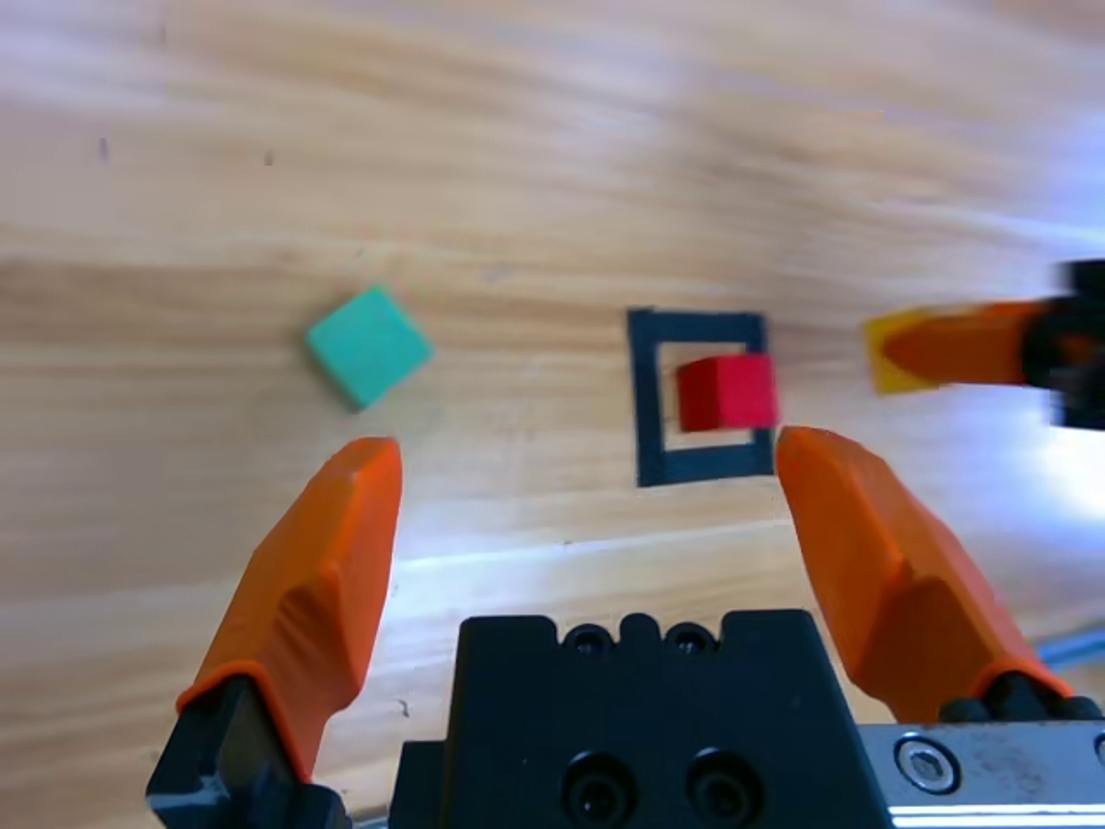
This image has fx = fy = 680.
the green cube at (366, 344) physical width: 0.041m
width of the red cube at (727, 392) in scene: 0.052m
depth at the square at (662, 465): 0.389m
